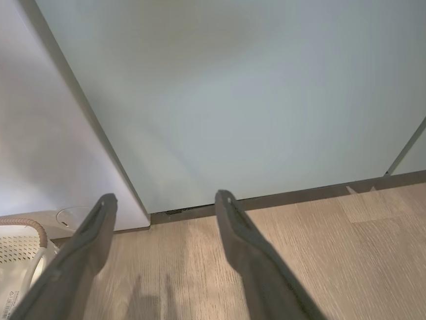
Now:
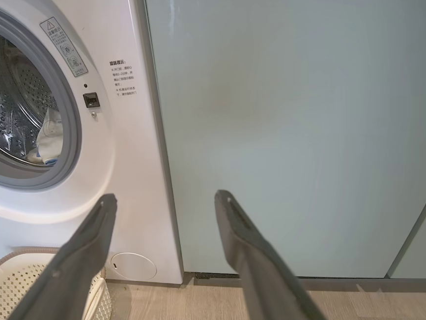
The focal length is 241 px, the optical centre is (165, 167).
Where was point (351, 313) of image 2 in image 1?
[343, 220]
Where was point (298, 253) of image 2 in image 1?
[283, 167]
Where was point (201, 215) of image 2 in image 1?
[149, 145]
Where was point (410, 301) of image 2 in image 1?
[406, 196]
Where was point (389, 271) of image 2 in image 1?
[389, 169]
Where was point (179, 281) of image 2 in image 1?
[147, 223]
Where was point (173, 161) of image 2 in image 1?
[76, 66]
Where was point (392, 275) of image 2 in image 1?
[393, 172]
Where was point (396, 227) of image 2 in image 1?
[410, 112]
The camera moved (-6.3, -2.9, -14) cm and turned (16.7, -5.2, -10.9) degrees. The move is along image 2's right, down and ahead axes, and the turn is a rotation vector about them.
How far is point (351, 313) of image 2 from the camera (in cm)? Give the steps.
Match in image 1: (343, 220)
Lens distortion: too large to triangulate
Depth by eye ≈ 50.5 cm
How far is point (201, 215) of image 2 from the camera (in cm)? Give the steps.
Match in image 1: (149, 145)
Lens distortion: small
With the camera's turn undone = (149, 145) rotated by (-16.7, 5.2, 10.9) degrees = (169, 215)
Shift in x = 169 - 201 = -32 px
Pixels from centre = 169 - 165 = 4 px
Depth = (focal length × move right - pixels from centre × move ahead) / shift = (241 × (-6.3) - 4 × (-14)) / (-32) = (-1518.3 - (-56)) / (-32) = -1462.3 / (-32) = 45.7 cm
